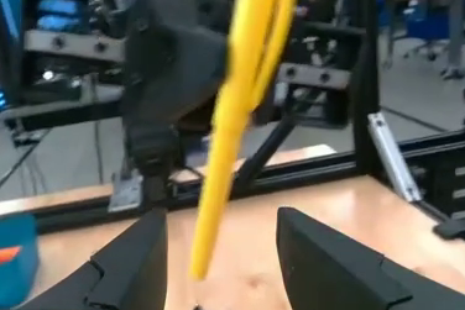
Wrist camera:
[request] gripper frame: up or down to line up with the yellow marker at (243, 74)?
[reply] Up
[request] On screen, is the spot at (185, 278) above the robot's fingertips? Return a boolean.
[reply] False
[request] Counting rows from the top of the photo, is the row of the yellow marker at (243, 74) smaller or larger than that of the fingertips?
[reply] Smaller
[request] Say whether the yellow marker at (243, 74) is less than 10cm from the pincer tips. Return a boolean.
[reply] True
